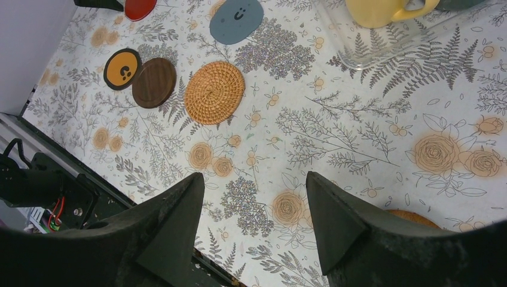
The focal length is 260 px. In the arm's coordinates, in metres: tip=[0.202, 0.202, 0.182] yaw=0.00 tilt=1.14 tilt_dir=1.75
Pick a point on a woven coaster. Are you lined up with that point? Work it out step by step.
Woven coaster: pixel (215, 88)
Going straight down, the gripper lands at: (311, 193)
Gap right in the picture ≈ -0.130 m
Gap up in the picture ≈ 0.156 m
Picture right, in the arm's axes = (cos(yaw), sin(yaw)) = (cos(0.00), sin(0.00)) = (1.000, 0.000)
Picture up, in the arm's axes = (-sin(yaw), cos(yaw)) = (0.000, 1.000)
Move = gap right × picture right + gap up × picture up = -0.130 × (1.000, 0.000) + 0.156 × (0.000, 1.000) = (-0.130, 0.156) m
New position = tip + move = (0.202, 0.202) + (-0.130, 0.156) = (0.072, 0.358) m
Length of the move = √((-0.130)² + 0.156²) = 0.203 m
Lined up (within 0.02 m)? 0.203 ≥ 0.02, so no
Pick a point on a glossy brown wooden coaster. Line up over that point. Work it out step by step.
Glossy brown wooden coaster: pixel (153, 84)
Going straight down, the gripper lands at: (311, 193)
Gap right in the picture ≈ -0.248 m
Gap up in the picture ≈ 0.186 m
Picture right, in the arm's axes = (cos(yaw), sin(yaw)) = (cos(0.00), sin(0.00)) = (1.000, 0.000)
Picture up, in the arm's axes = (-sin(yaw), cos(yaw)) = (0.000, 1.000)
Move = gap right × picture right + gap up × picture up = -0.248 × (1.000, 0.000) + 0.186 × (0.000, 1.000) = (-0.248, 0.186) m
New position = tip + move = (0.202, 0.202) + (-0.248, 0.186) = (-0.046, 0.388) m
Length of the move = √((-0.248)² + 0.186²) = 0.310 m
Lined up before moving (within 0.02 m)? 0.310 ≥ 0.02, so no
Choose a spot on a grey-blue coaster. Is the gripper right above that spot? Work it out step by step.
Grey-blue coaster: pixel (237, 20)
Going straight down, the gripper lands at: (311, 193)
Gap right in the picture ≈ -0.098 m
Gap up in the picture ≈ 0.266 m
Picture right, in the arm's axes = (cos(yaw), sin(yaw)) = (cos(0.00), sin(0.00)) = (1.000, 0.000)
Picture up, in the arm's axes = (-sin(yaw), cos(yaw)) = (0.000, 1.000)
Move = gap right × picture right + gap up × picture up = -0.098 × (1.000, 0.000) + 0.266 × (0.000, 1.000) = (-0.098, 0.266) m
New position = tip + move = (0.202, 0.202) + (-0.098, 0.266) = (0.104, 0.468) m
Length of the move = √((-0.098)² + 0.266²) = 0.283 m
Lined up (within 0.02 m)? 0.283 ≥ 0.02, so no
